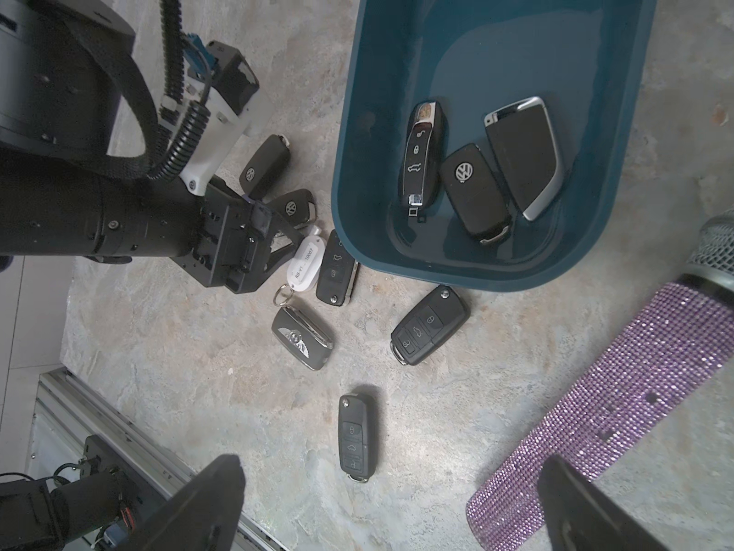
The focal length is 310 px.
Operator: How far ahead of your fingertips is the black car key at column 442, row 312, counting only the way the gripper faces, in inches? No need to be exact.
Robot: 6 inches
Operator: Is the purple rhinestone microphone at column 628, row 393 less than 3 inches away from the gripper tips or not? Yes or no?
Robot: no
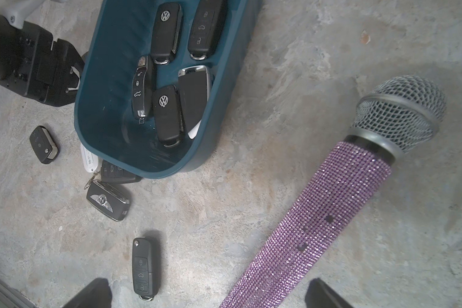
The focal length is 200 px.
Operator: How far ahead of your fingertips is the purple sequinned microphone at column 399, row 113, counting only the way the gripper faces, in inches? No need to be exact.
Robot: 3 inches
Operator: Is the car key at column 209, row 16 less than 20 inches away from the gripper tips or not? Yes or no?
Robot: yes
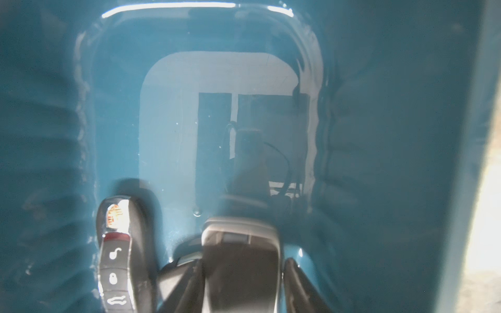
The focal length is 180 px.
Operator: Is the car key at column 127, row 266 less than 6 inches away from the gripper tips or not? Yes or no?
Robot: yes
